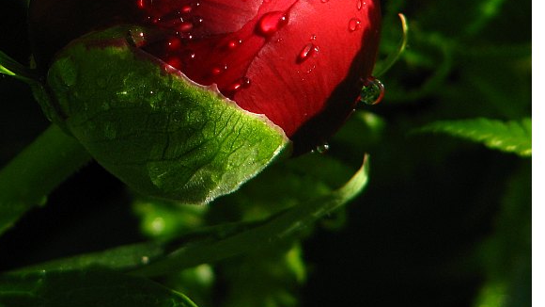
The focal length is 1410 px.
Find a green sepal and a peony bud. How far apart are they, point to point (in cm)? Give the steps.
Green sepal: pixel (157, 121), depth ≈ 14.8 cm
Peony bud: pixel (204, 19), depth ≈ 14.3 cm
Difference across the image ≈ 1.2 cm
Depth difference = 14.8 - 14.3 = 0.5 cm
Straight-line distance = √(difference across the image² + depth difference²) = √(1.2² + 0.5²) = 1.3 cm
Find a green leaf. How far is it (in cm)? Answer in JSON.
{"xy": [219, 237], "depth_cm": 17.6}
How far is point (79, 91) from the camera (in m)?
0.15
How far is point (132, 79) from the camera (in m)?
0.15
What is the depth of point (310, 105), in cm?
14.8
